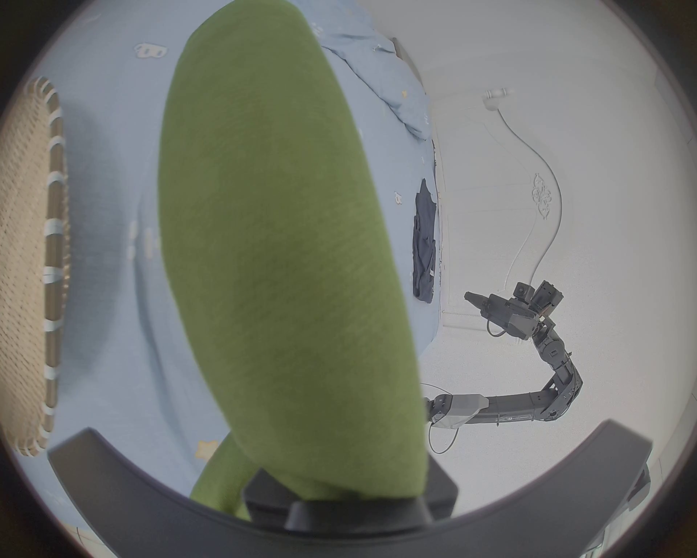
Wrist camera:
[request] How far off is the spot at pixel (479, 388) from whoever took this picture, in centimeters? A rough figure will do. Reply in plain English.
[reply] 81 centimetres.
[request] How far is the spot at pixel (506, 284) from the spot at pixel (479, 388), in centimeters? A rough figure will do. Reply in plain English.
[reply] Just about 58 centimetres.
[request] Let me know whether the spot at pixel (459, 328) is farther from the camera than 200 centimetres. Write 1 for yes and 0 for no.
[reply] 0
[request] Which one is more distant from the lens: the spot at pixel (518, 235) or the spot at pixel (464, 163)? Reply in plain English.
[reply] The more distant is the spot at pixel (464, 163).
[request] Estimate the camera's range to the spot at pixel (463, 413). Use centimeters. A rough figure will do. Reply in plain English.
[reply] 36 centimetres or so.
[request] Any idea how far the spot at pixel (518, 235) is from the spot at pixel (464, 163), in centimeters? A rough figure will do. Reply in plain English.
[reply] Around 49 centimetres.
